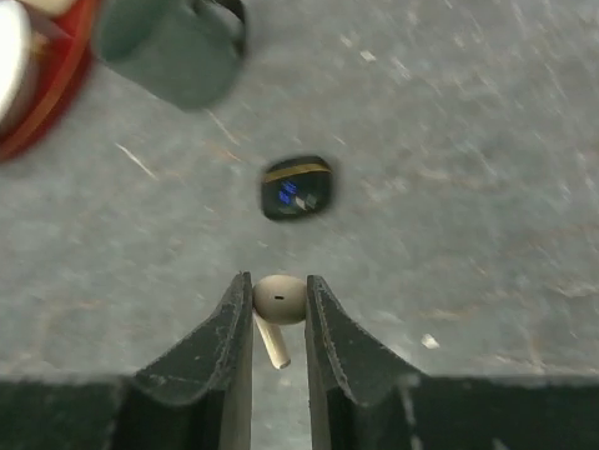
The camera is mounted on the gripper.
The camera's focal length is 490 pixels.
(1) Under 47 centimeters from the camera, the table at (492, 118)?
Solution: Yes.
(2) How far is the spot at (221, 379) from where the picture was taken?
Solution: 7.5 centimeters.
(3) In the actual world, the green mug at (167, 34) is how far from the table at (492, 118)?
Solution: 22.6 centimeters.
(4) How far away from the viewer does the green mug at (167, 34) sit?
Solution: 34.0 centimeters.
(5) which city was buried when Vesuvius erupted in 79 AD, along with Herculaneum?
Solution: Pompeii
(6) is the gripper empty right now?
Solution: no
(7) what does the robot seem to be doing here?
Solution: picking up or moving a small item
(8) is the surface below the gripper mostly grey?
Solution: yes
